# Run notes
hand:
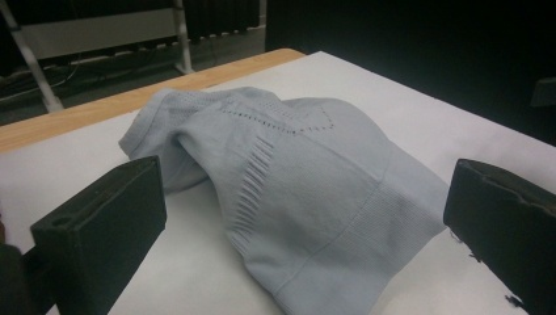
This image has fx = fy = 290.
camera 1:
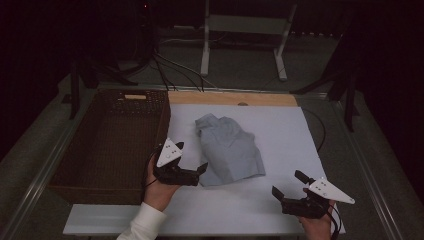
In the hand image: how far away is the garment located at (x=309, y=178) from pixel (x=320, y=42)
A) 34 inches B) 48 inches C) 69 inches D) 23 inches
B
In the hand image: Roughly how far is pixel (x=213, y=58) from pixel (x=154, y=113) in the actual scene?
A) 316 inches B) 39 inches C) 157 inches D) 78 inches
D
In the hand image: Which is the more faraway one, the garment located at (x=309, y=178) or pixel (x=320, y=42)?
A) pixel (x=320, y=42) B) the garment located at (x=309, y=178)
A
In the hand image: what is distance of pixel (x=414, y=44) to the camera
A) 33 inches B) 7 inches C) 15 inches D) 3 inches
A
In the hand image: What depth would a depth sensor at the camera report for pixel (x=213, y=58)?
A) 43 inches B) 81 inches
B
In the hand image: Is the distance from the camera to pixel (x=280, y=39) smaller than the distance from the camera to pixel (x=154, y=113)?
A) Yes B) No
B
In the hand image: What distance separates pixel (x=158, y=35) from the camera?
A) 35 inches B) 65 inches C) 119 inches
B
